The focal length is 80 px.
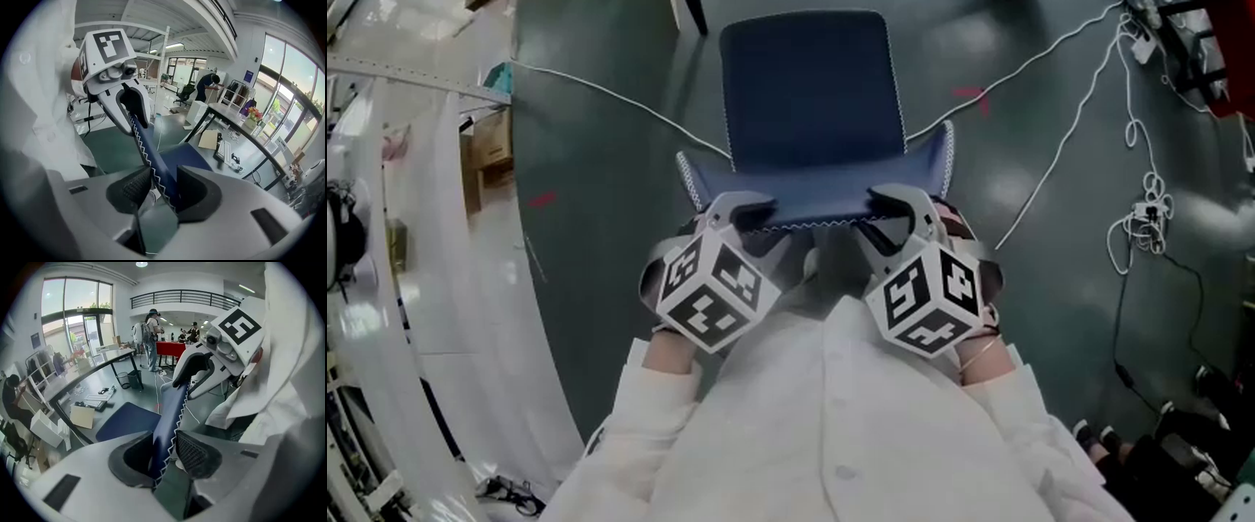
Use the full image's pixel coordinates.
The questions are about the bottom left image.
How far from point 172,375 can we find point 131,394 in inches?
43.88

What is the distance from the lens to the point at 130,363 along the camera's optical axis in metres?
2.752

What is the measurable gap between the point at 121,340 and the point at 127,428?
5249 mm

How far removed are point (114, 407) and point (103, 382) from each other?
1053 millimetres

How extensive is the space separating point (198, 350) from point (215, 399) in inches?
59.91

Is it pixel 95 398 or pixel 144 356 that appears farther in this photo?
pixel 144 356

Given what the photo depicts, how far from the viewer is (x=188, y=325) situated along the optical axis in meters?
4.646

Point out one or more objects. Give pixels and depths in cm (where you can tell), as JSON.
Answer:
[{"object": "curved table", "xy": [96, 368], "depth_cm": 54.4}, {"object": "backrest", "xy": [170, 415]}]

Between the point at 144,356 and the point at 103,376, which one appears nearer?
the point at 103,376

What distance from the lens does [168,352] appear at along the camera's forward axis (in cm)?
183.6

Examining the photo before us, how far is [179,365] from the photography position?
166 mm

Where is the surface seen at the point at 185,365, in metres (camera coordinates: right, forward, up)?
(0.047, 0.158, 0.058)

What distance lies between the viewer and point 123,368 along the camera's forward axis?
7.983ft

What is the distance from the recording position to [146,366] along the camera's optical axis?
2449 millimetres

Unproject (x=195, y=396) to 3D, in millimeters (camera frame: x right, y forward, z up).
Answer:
(60, 142, -9)

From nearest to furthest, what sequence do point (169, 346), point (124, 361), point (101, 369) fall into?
1. point (169, 346)
2. point (101, 369)
3. point (124, 361)

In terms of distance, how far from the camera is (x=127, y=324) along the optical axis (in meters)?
3.694

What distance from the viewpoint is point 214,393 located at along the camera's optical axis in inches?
57.84
